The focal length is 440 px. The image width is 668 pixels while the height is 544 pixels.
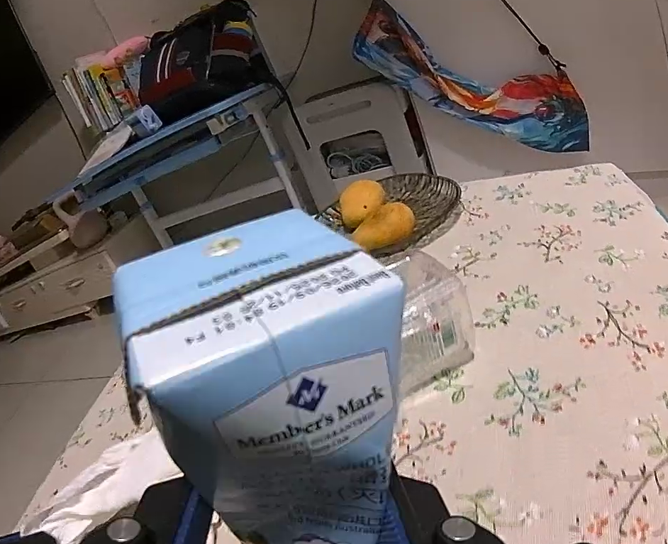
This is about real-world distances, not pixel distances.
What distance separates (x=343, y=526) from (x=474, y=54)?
3.886ft

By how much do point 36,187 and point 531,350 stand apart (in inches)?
92.96

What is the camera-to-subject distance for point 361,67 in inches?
51.41

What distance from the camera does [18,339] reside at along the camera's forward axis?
201.5 cm

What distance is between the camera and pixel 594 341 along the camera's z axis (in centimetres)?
21.8

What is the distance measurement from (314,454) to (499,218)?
0.35m

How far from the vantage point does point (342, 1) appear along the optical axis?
1.20m

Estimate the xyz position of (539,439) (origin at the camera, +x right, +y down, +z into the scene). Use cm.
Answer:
(10.0, 7.6, 18.1)

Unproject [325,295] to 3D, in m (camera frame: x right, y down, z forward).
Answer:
(-0.001, 0.004, 0.067)

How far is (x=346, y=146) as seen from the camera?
126.0 cm

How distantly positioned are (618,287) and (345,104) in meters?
1.06

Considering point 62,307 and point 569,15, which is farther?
point 62,307

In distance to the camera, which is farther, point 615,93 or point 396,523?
point 615,93

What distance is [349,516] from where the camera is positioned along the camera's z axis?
0.09 metres

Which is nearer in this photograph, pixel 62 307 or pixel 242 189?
pixel 242 189

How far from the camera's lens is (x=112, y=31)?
1.37 meters

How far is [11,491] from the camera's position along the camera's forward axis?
0.92m

